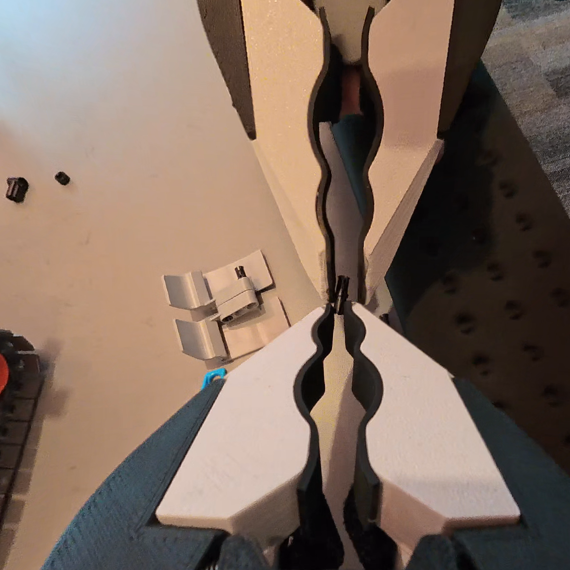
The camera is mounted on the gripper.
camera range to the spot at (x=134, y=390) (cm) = 21.0
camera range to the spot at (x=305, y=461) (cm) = 6.8
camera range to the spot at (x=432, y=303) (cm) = 17.4
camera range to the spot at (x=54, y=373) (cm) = 22.6
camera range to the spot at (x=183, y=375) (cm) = 20.8
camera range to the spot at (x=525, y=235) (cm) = 17.7
